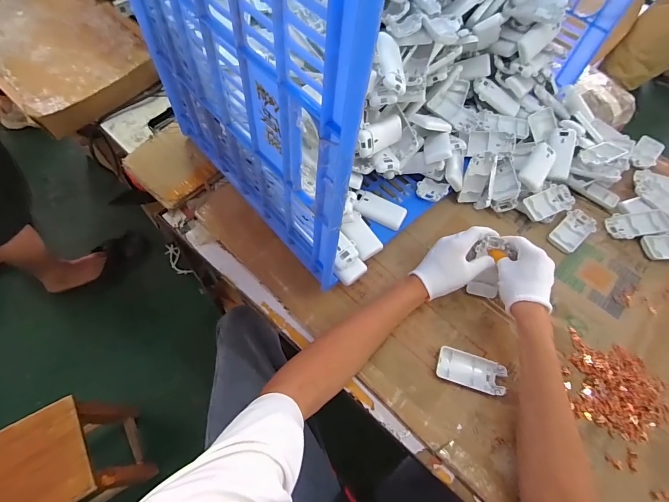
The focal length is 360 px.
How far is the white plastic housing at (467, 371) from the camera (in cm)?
51.4
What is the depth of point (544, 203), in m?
0.636
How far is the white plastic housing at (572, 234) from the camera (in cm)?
63.1
